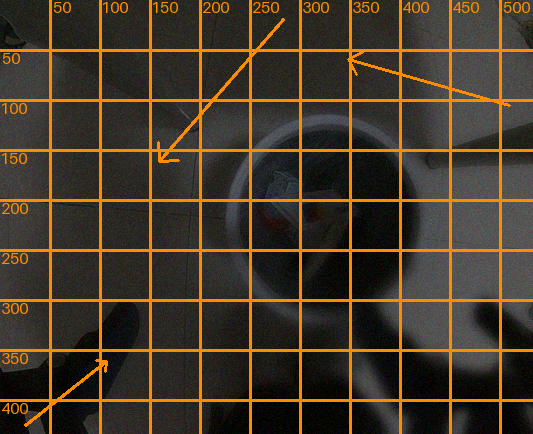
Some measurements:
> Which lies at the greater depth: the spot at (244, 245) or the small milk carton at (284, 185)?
The small milk carton at (284, 185)
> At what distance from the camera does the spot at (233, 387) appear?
592 millimetres
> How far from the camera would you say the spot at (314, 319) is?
312 millimetres
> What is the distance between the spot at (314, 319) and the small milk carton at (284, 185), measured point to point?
221 millimetres
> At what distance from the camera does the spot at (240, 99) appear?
556 millimetres
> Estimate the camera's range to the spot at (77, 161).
539 millimetres
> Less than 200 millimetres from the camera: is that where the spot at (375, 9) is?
No
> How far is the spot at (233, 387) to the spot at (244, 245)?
466 millimetres
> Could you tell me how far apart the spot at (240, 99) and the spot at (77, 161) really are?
417 millimetres
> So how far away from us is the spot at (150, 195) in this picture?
555 millimetres
